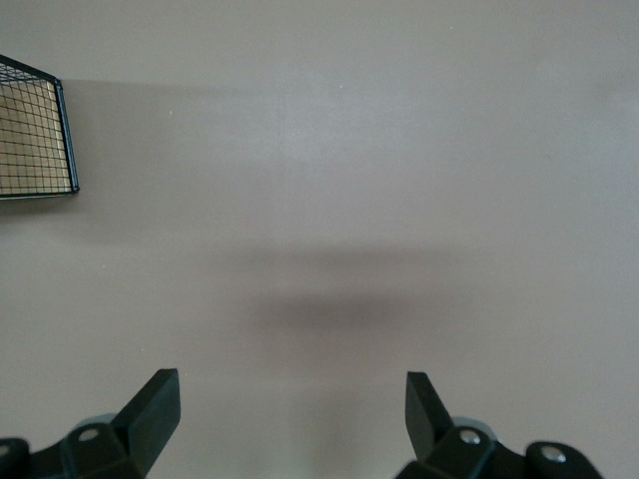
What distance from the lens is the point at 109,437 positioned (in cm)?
10.9

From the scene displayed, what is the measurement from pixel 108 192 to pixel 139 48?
0.200 meters

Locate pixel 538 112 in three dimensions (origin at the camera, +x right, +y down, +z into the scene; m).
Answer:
(0.295, -0.176, 0.522)

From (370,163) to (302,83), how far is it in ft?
0.466

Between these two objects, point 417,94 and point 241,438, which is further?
point 241,438

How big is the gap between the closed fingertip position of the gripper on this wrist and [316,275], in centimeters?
40.0

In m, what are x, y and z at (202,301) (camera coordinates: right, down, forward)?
(-0.178, 0.090, 0.572)

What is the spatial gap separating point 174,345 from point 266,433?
20.1 centimetres

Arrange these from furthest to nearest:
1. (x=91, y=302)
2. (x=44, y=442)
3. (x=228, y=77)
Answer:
1. (x=44, y=442)
2. (x=91, y=302)
3. (x=228, y=77)

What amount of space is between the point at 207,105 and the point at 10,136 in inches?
10.52

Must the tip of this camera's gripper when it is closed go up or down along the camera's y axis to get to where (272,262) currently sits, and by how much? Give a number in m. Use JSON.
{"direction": "up", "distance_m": 0.028}

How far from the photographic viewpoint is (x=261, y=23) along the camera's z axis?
506 mm

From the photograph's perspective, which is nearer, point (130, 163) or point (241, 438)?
point (130, 163)

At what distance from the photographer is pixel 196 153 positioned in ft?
1.757

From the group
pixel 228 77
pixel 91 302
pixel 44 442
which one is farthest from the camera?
pixel 44 442

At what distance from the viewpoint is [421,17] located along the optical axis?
0.503 m

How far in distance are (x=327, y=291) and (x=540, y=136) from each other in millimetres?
367

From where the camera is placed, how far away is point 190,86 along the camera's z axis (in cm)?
52.0

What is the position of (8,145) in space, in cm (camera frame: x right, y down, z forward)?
(-42.2, -12.9, 51.6)

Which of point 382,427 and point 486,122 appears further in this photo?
point 382,427

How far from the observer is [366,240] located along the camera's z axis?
55.4cm

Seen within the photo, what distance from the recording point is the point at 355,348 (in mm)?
582

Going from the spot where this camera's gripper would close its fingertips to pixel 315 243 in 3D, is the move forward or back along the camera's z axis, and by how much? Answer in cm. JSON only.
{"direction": "forward", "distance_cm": 39.2}

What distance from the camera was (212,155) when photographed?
53.6 cm

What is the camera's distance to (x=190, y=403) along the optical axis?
60.1cm

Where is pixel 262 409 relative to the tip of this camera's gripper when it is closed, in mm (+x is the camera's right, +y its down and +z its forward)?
(-83, 204, 438)

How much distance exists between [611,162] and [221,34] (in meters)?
0.562
